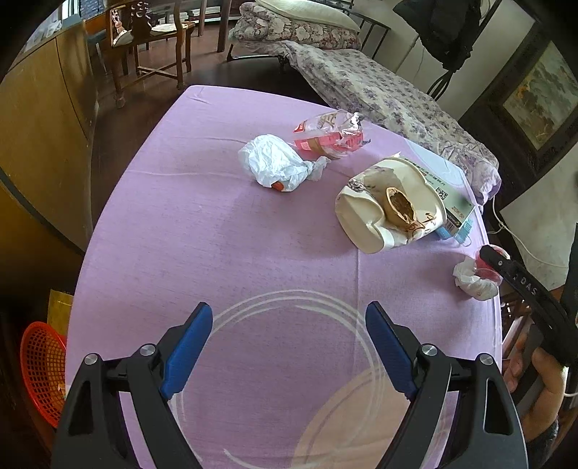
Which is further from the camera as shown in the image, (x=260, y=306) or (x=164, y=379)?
(x=260, y=306)

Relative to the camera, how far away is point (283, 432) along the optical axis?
4.29 inches

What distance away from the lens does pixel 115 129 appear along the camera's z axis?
755mm

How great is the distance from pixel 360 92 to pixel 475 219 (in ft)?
2.210

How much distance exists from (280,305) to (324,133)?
0.149m

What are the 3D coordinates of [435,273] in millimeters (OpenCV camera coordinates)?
(146, 28, 189)

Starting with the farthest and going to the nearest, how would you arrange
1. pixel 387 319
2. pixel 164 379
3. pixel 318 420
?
pixel 318 420, pixel 387 319, pixel 164 379

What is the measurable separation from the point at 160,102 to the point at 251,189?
4.045 ft

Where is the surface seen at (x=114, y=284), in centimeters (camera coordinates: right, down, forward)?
(-12.6, 2.8, 12.2)

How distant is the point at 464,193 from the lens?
27.4 centimetres

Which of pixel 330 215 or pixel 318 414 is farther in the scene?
pixel 330 215

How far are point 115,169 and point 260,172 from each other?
36.30 inches

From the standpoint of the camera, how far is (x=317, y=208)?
18.4 centimetres

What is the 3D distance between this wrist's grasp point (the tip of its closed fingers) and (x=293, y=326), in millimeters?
22

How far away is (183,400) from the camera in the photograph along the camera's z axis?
104mm

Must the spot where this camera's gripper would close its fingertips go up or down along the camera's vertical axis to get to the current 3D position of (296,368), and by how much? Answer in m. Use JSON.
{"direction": "down", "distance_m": 0.046}

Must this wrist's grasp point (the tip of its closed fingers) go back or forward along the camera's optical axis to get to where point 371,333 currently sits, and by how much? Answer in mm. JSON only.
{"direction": "back", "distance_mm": 28}

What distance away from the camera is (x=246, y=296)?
5.63 inches

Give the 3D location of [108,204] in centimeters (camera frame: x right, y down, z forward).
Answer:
(-15.6, -3.5, 14.2)

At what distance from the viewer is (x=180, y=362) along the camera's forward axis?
7.1 cm

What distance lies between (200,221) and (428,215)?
18.4cm

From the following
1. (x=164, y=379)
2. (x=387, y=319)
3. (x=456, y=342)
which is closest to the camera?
(x=164, y=379)

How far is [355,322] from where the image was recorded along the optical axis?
0.152m

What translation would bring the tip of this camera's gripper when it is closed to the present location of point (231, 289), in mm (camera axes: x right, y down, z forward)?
(-39, -6, 12)

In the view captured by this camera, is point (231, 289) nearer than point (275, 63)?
Yes

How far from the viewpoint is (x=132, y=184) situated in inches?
6.10
